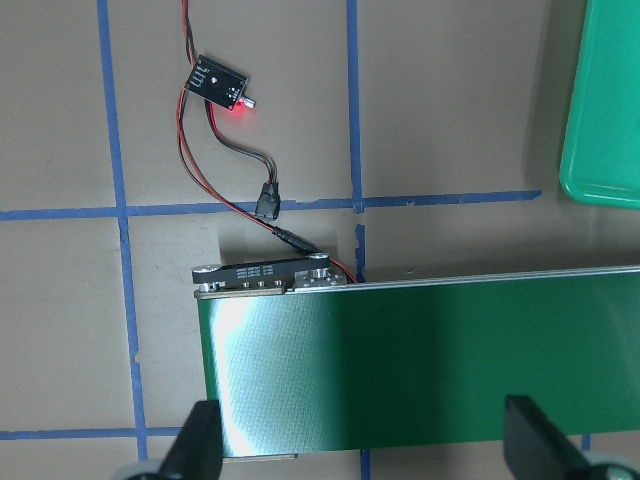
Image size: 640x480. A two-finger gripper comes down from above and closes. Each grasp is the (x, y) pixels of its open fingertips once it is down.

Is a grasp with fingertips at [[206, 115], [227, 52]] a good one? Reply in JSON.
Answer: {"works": true}

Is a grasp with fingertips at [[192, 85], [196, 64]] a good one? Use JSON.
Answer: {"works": false, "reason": "too_narrow"}

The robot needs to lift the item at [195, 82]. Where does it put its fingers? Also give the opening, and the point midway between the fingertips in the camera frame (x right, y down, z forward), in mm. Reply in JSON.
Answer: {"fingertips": [[213, 115], [237, 61]], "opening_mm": 57, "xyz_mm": [-94, -148, 449]}

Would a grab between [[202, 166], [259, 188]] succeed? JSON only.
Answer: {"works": false, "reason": "misses"}

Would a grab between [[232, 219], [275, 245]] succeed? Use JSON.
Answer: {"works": false, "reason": "misses"}

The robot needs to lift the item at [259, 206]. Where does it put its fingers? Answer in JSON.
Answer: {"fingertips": [[249, 195], [291, 207]]}

